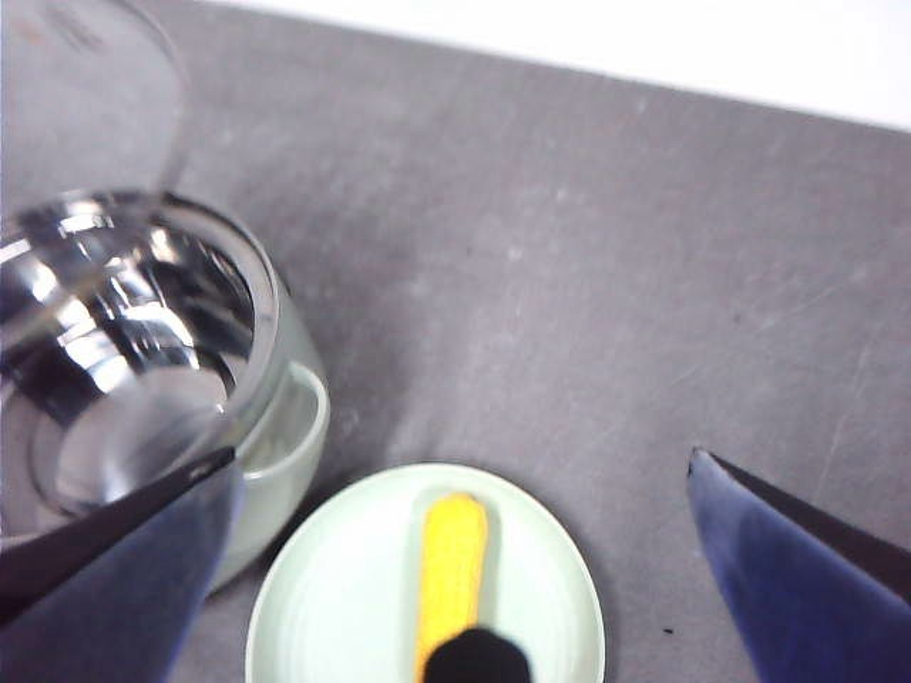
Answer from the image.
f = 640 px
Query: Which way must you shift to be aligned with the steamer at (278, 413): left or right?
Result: left
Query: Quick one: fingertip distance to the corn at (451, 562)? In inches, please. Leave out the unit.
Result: 10.0
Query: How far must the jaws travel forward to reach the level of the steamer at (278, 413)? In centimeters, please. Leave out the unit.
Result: 18.7
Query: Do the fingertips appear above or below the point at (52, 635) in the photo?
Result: above
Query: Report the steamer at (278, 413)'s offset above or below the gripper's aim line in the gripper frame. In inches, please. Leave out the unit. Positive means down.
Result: 3.4
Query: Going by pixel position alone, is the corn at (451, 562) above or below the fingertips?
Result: below
